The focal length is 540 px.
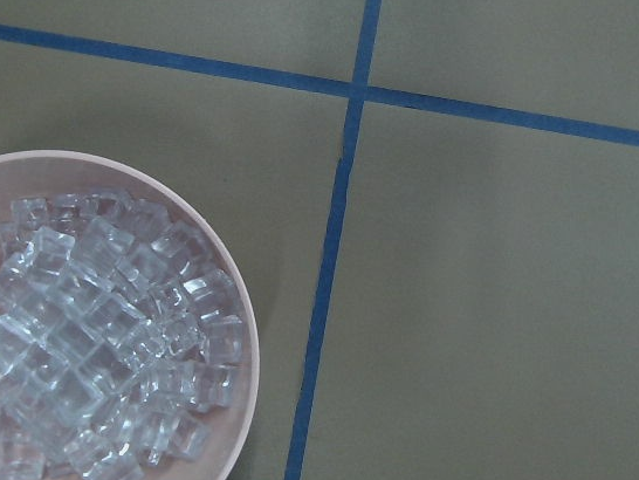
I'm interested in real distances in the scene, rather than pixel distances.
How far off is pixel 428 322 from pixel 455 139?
12.1 centimetres

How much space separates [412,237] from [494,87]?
0.11m

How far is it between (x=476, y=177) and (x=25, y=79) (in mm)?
302

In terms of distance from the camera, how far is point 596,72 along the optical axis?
35.6 cm

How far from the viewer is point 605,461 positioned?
1.177 feet

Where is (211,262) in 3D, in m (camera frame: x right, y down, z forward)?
(-0.060, 0.013, 0.298)

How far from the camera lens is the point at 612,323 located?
35.8cm

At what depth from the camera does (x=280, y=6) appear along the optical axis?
351 millimetres

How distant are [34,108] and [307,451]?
0.938 feet

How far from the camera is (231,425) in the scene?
0.29 meters

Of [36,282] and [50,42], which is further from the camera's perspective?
[50,42]

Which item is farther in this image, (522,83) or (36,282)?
(522,83)

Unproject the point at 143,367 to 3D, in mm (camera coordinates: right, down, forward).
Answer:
(-96, 69, 296)

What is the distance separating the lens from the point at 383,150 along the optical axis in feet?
1.16

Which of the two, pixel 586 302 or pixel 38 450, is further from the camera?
pixel 586 302

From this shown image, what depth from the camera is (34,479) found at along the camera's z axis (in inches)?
11.87

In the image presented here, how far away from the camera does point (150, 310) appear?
0.969 feet

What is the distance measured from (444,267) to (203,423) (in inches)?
6.96

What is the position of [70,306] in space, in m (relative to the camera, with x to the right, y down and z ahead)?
(-0.134, 0.036, 0.290)

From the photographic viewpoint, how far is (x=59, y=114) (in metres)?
0.35

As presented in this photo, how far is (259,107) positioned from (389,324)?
0.543 feet
